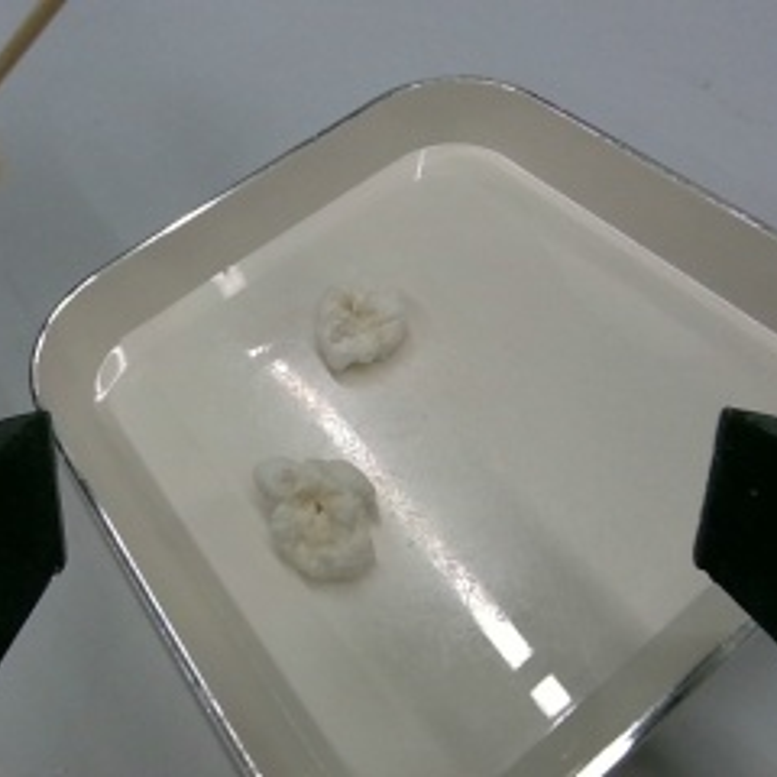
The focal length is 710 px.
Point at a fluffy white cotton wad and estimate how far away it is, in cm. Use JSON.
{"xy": [357, 328], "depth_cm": 16.3}
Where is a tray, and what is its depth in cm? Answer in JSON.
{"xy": [619, 312], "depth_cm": 16.6}
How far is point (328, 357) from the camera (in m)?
0.166
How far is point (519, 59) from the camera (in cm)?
22.7
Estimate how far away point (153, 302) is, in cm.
18.9
